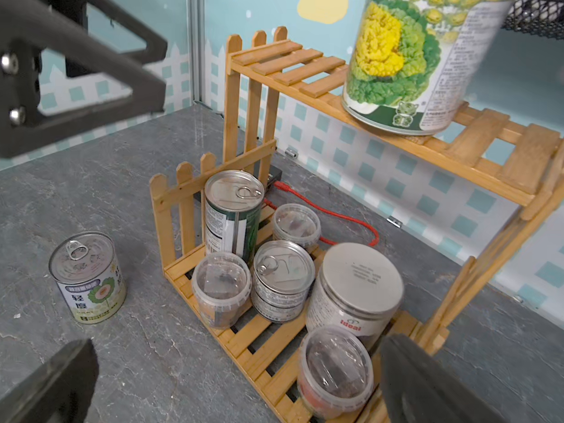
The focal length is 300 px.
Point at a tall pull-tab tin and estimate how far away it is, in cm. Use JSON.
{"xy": [233, 213], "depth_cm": 36.1}
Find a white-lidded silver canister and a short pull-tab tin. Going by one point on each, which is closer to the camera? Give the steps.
White-lidded silver canister: pixel (356, 291), depth ~ 31.1 cm
Short pull-tab tin: pixel (283, 276), depth ~ 37.1 cm
Compare the depths: 31.1 < 37.1
Closer: white-lidded silver canister
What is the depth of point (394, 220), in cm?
60.1
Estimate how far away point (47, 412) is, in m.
0.07
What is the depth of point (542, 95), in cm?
39.5
